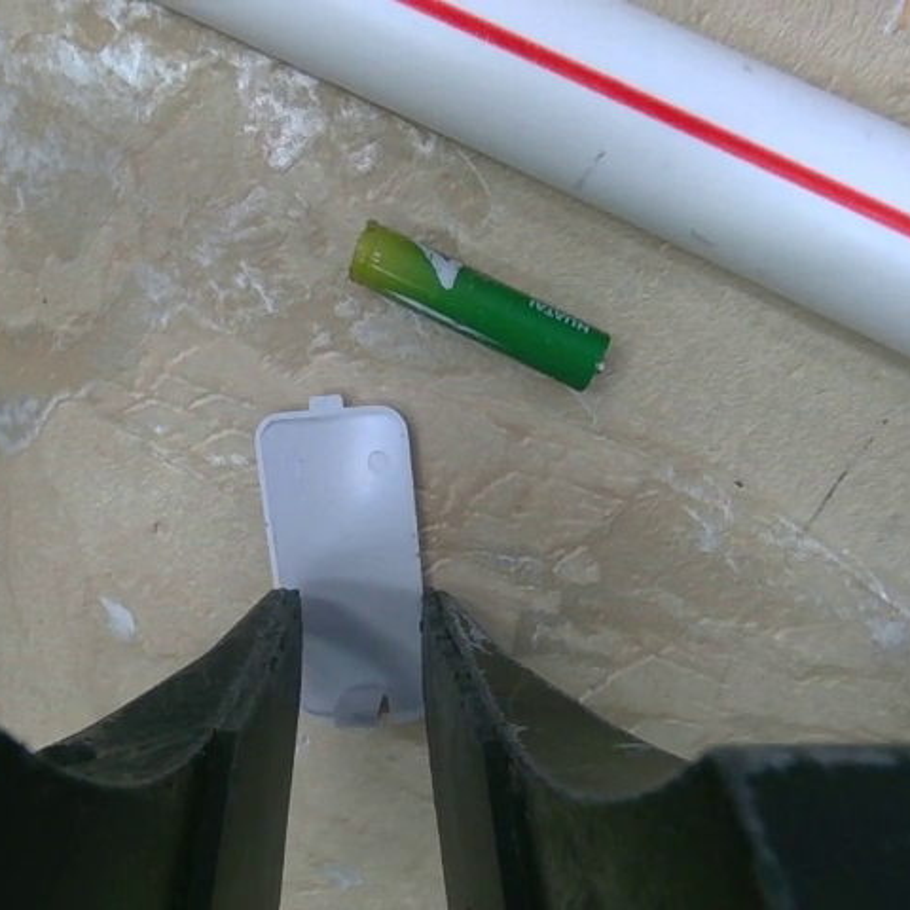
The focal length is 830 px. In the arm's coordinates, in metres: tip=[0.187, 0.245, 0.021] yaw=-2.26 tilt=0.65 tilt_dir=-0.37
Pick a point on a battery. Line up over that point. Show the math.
Battery: pixel (535, 332)
Spot straight below the gripper: (364, 604)
Error right in the image: about 0.030 m
Error up in the image: about 0.050 m
Image right, in the arm's axes = (cos(yaw), sin(yaw)) = (cos(-2.26), sin(-2.26)) = (-0.636, -0.772)
Image up, in the arm's axes = (-sin(yaw), cos(yaw)) = (0.772, -0.636)
Move = error right * image right + error up * image up = 0.030 * (-0.636, -0.772) + 0.050 * (0.772, -0.636) = (0.020, -0.055) m
New position = tip + move = (0.187, 0.245) + (0.020, -0.055) = (0.207, 0.190) m
Distance to move = sqrt(0.020^2 + (-0.055)^2) = 0.059 m
Lined up before the move (within 0.02 m)? 0.059 >= 0.02, so no
